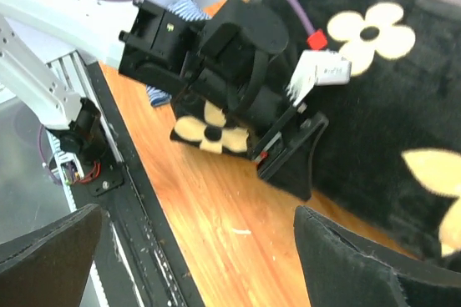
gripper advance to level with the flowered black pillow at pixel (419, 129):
17.8 centimetres
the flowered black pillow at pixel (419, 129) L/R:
right
